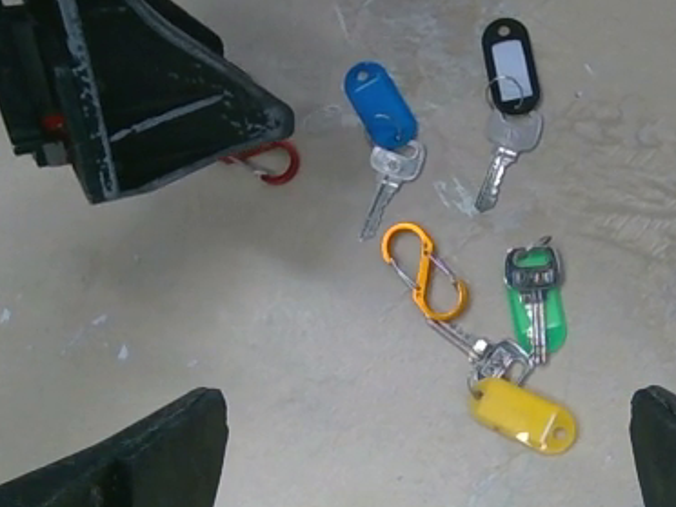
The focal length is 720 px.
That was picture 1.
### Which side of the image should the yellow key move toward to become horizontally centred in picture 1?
left

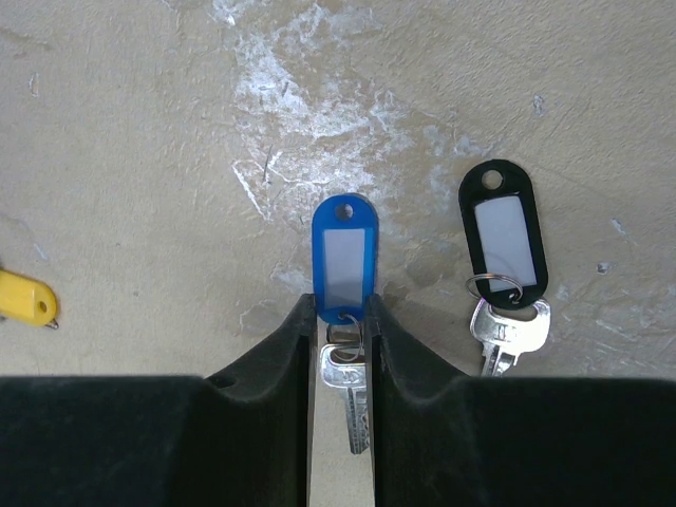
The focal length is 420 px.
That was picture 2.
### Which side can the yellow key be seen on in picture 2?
left

